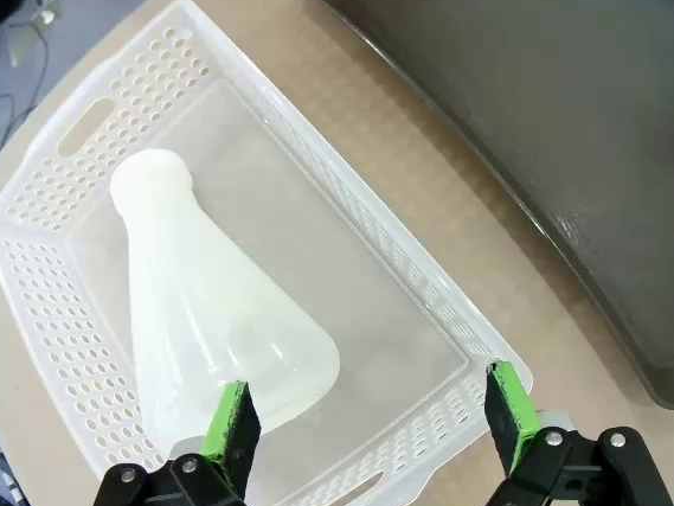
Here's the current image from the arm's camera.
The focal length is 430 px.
### What's the camera depth reading for the white lattice basket at [363, 210]?
About 19.6cm.

### Which one is more in the foreground, the spot at pixel [413, 215] or the translucent whitish flask at [209, 305]?
The translucent whitish flask at [209, 305].

### Does the gap between the lens and the spot at pixel [249, 90] exceed 11cm? Yes or no?
Yes.

### So how far away from us is the spot at pixel [287, 78] in this picture?
About 28.1cm.

### Give me the depth of the spot at pixel [566, 431].
About 9.2cm.

### How far does the spot at pixel [142, 341] lie from the point of view of this shot?
About 19.8cm.

### How far would I have to move to get from the spot at pixel [287, 78] to the white lattice basket at [363, 210] in a straight line?
About 14.0cm.

### How far off is the spot at pixel [70, 276] from whoever took this picture?
About 28.2cm.

